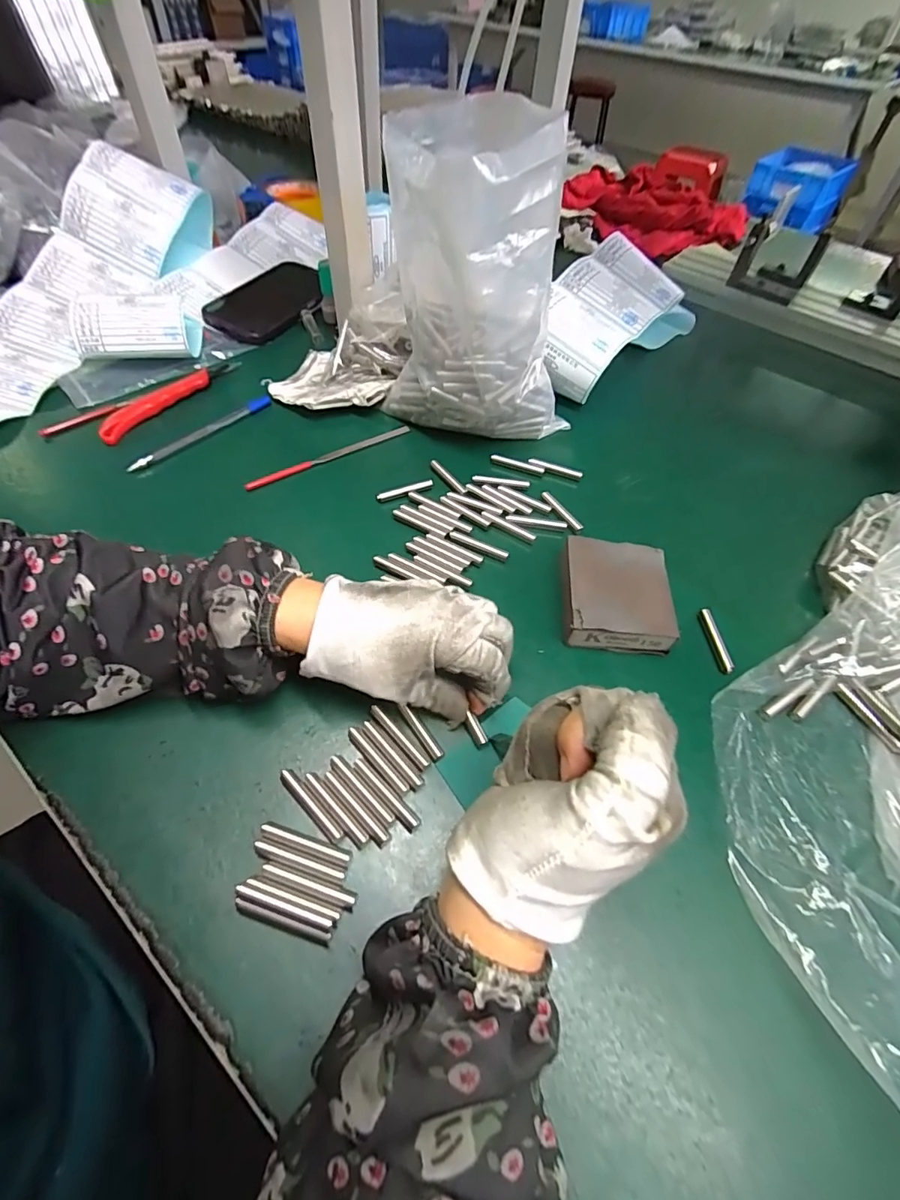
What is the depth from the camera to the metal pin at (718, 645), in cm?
34.3
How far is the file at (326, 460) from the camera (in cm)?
43.4
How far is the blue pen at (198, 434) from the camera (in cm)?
44.3
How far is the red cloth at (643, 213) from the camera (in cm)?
79.1
